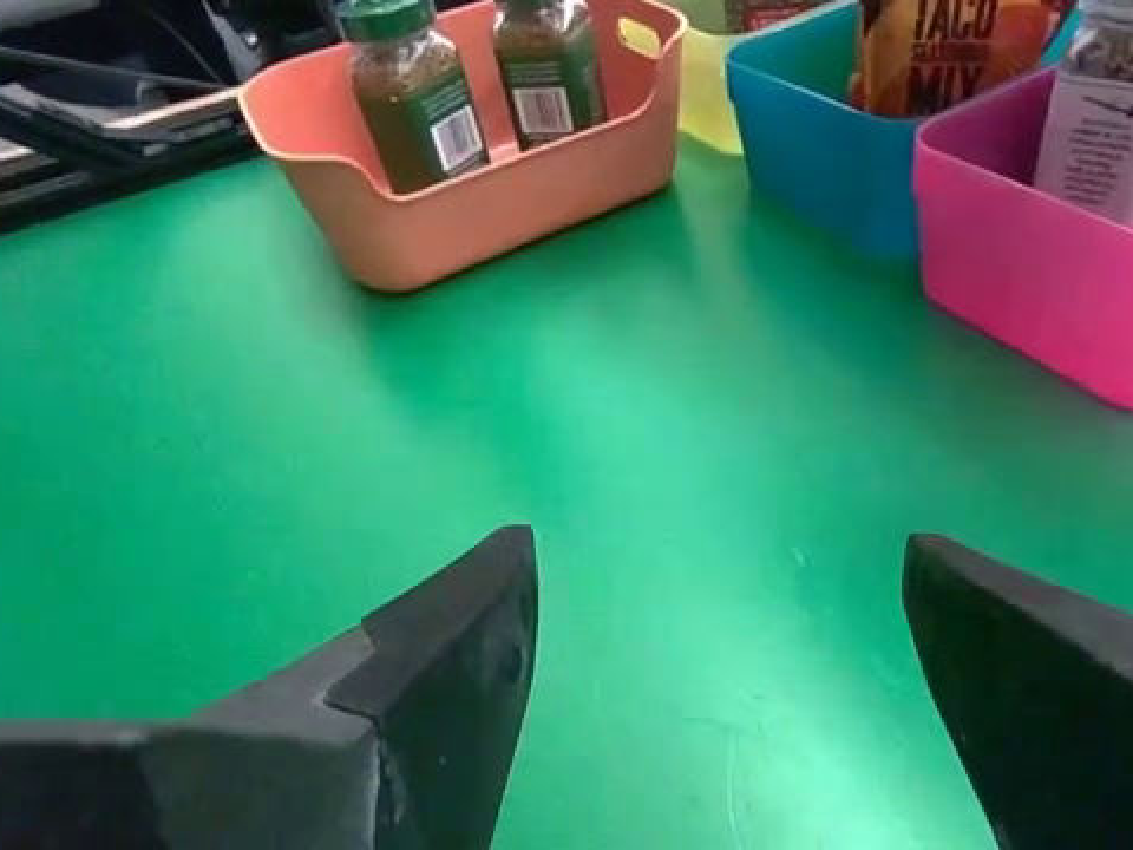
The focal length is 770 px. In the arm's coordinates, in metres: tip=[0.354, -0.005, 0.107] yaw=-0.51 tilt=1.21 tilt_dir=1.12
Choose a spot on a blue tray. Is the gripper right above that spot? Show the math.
Blue tray: pixel (836, 119)
Going straight down, the gripper lands at: (771, 848)
Gap right in the image ≈ 0.056 m
Gap up in the image ≈ 0.252 m
Image right, in the arm's axes = (cos(yaw), sin(yaw)) = (cos(-0.51), sin(-0.51)) = (0.873, -0.488)
Image up, in the arm's axes = (-sin(yaw), cos(yaw)) = (0.488, 0.873)
Move = gap right · image right + gap up · image up = 0.056 · (0.873, -0.488) + 0.252 · (0.488, 0.873) = (0.172, 0.193) m
Goal = tip + move = (0.354, -0.005) + (0.172, 0.193) = (0.526, 0.188) m
Length of the move = √(0.172² + 0.193²) = 0.259 m
Lined up (within 0.02 m)? 0.259 ≥ 0.02, so no
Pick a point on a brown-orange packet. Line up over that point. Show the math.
Brown-orange packet: pixel (926, 48)
Going straight down, the gripper lands at: (771, 848)
Gap right in the image ≈ 0.103 m
Gap up in the image ≈ 0.298 m
Image right, in the arm's axes = (cos(yaw), sin(yaw)) = (cos(-0.51), sin(-0.51)) = (0.873, -0.488)
Image up, in the arm's axes = (-sin(yaw), cos(yaw)) = (0.488, 0.873)
Move = gap right · image right + gap up · image up = 0.103 · (0.873, -0.488) + 0.298 · (0.488, 0.873) = (0.235, 0.210) m
Goal = tip + move = (0.354, -0.005) + (0.235, 0.210) = (0.589, 0.205) m
Length of the move = √(0.235² + 0.210²) = 0.315 m
Lined up before moving (within 0.02 m)? 0.315 ≥ 0.02, so no
